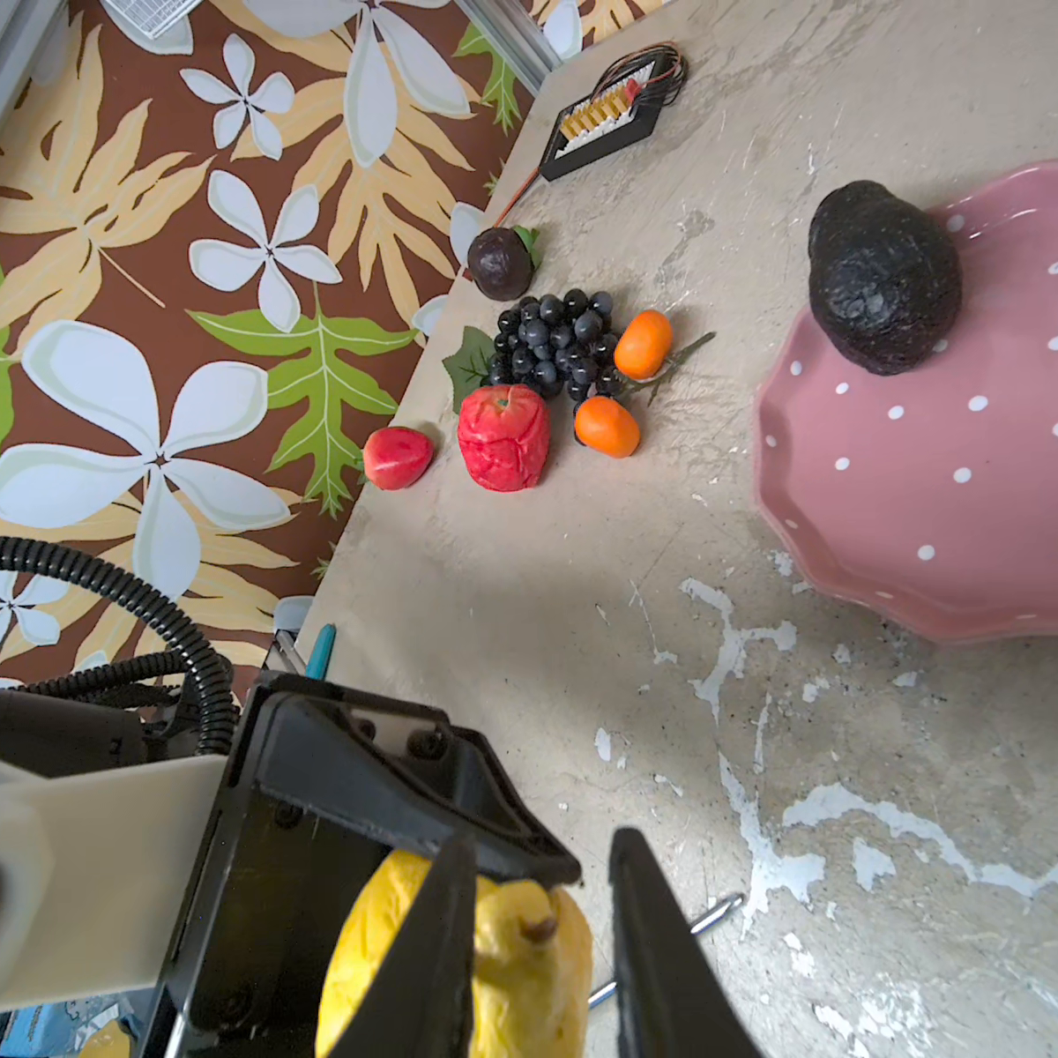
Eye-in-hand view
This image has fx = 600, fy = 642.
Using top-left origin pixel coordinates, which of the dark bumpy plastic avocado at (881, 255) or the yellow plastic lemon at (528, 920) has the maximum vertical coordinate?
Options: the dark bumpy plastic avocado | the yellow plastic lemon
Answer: the yellow plastic lemon
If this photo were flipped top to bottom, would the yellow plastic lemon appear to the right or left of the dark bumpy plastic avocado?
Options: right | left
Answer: left
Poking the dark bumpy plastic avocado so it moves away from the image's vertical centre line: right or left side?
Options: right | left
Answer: left
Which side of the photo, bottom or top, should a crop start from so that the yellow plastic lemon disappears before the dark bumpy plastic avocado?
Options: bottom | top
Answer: bottom
